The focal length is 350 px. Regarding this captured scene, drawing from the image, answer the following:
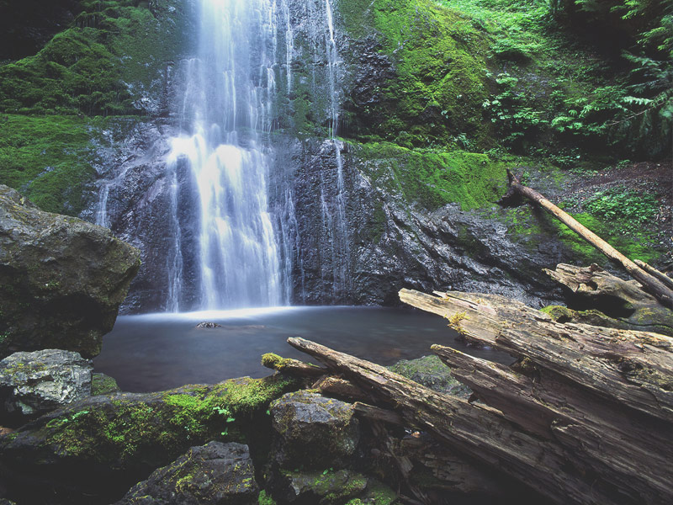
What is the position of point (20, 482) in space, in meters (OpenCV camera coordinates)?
(-2.17, 1.58, 2.37)

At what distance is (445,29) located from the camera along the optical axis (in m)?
14.4

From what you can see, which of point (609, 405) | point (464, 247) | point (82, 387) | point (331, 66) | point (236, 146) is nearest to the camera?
point (609, 405)

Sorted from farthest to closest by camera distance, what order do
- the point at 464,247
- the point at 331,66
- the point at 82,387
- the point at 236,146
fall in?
the point at 331,66 > the point at 236,146 > the point at 464,247 > the point at 82,387

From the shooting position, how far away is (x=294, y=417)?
2.50 metres

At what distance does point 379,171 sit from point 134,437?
33.1 feet

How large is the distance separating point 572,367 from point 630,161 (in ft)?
41.3

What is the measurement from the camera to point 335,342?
21.5 feet

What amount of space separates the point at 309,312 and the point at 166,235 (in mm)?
4487

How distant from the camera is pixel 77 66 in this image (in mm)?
11258

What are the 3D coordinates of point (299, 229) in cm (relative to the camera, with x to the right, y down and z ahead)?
(-117, -74, 1100)

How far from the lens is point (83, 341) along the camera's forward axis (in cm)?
402

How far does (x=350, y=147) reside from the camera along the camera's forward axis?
11.7 meters

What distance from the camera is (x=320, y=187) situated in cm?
1127

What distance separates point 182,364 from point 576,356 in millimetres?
4914

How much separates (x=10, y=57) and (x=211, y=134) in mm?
8058

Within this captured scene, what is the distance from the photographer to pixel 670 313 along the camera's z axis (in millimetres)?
4727

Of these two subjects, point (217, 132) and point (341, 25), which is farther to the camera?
point (341, 25)

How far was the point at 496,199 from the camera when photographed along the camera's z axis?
10727mm

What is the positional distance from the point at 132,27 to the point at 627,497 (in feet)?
55.4

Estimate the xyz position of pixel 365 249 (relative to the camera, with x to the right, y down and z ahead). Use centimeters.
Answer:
(89, -9, 1054)

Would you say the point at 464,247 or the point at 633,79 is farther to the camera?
the point at 633,79

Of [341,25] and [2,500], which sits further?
[341,25]
